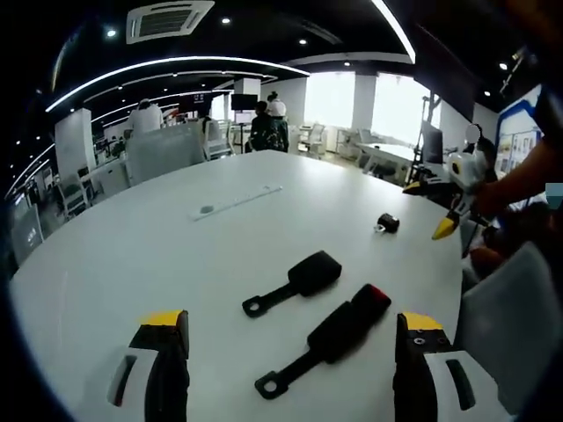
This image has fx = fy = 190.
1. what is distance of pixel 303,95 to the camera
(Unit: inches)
176.4 inches
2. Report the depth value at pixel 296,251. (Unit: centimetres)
35.5 centimetres
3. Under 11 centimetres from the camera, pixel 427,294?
no
